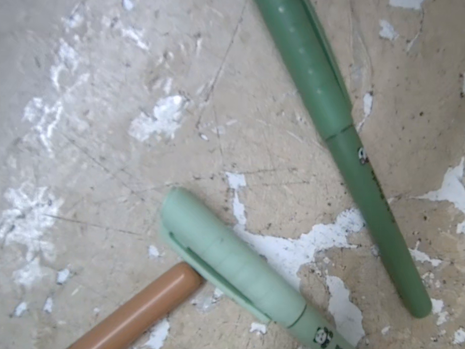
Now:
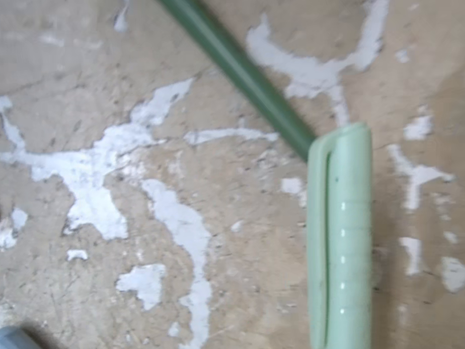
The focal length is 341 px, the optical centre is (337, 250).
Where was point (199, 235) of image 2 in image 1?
[356, 332]
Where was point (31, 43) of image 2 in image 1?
[278, 133]
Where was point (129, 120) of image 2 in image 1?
[334, 221]
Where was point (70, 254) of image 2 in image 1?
[253, 326]
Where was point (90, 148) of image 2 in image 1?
[296, 239]
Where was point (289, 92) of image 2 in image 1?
[459, 229]
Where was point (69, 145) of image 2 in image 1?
[281, 232]
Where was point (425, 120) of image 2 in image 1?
out of view
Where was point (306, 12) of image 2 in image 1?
out of view
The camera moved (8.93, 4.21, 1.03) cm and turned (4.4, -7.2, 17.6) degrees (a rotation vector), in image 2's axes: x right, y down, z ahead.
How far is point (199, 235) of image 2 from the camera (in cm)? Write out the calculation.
In image 1: (356, 332)
Lens distortion: small, but non-square pixels can throw off triangulation
Depth: about 12.9 cm
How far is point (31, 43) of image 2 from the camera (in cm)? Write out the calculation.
In image 1: (278, 133)
Lens distortion: small, but non-square pixels can throw off triangulation
Depth: about 11.6 cm
